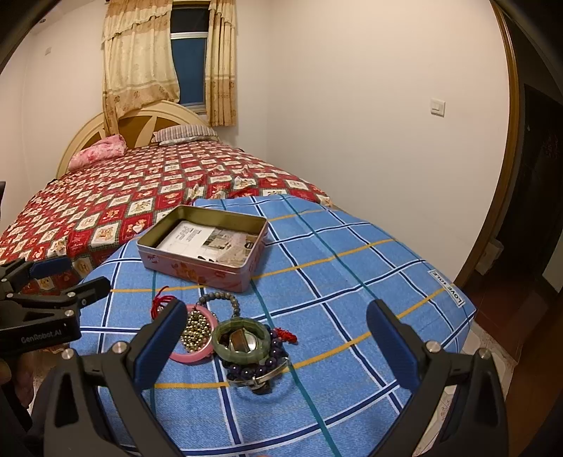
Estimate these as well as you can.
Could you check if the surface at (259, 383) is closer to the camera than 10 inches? yes
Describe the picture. Black gripper jaws reach toward a pile of bracelets and an open box on a blue striped cloth, with a bed and a curtained window behind.
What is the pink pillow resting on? The bed with the red patterned cover
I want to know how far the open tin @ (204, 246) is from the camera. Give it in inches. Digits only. 15.0
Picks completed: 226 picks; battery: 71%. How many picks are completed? 226 picks have been completed.
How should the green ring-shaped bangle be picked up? Grip it gently by its rim and lift slowly, so it doesn't drag the things touching it or get knocked.
